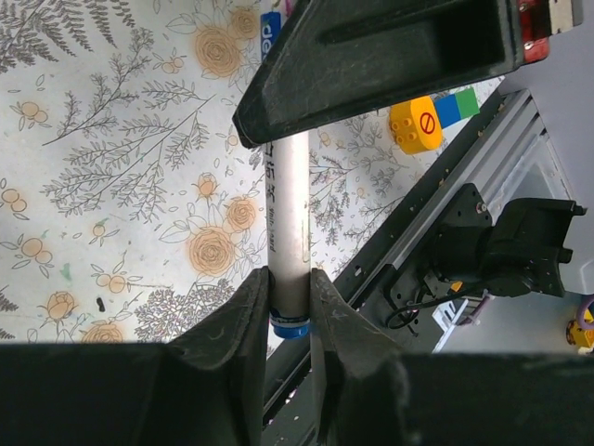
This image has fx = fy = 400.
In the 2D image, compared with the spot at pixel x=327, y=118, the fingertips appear lower.
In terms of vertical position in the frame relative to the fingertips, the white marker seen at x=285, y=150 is further up.
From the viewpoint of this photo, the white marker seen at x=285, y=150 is 13 centimeters away.
